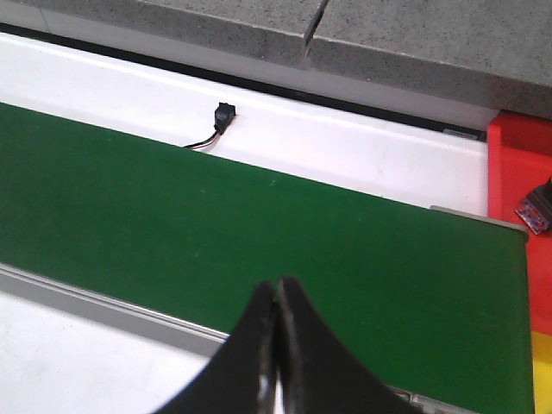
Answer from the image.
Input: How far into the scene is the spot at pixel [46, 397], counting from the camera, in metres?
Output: 0.326 metres.
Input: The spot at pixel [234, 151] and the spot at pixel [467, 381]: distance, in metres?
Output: 0.316 metres.
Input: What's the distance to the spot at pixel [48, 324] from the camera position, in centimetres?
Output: 36.0 centimetres.
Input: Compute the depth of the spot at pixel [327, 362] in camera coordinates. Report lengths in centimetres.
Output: 7.3 centimetres.
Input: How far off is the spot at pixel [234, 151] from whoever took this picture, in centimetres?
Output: 48.0 centimetres.
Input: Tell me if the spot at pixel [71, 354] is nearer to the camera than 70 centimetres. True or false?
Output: True.
